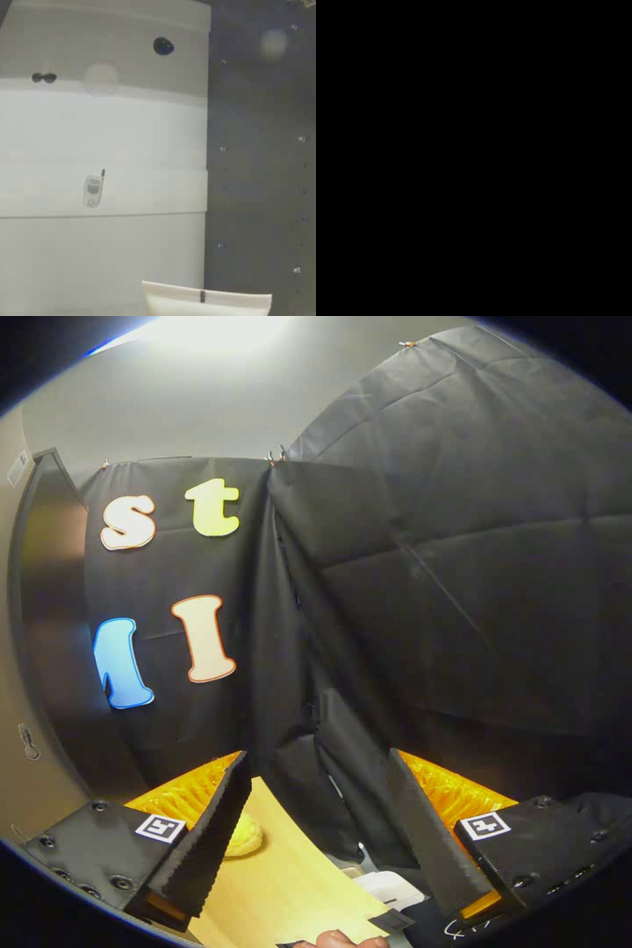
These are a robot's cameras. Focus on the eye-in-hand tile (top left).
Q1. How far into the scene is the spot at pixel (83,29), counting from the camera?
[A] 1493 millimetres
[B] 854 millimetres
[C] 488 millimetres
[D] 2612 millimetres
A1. [C]

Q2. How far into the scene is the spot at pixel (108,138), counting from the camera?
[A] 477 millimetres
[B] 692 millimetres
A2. [A]

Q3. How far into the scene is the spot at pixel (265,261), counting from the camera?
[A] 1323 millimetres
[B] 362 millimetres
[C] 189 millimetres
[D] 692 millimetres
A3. [B]

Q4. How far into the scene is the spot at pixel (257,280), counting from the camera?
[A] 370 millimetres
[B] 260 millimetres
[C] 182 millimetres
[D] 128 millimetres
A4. [A]

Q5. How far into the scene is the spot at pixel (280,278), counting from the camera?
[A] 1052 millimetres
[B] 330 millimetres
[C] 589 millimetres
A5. [B]

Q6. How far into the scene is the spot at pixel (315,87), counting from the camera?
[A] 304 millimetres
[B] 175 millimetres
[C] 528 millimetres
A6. [A]

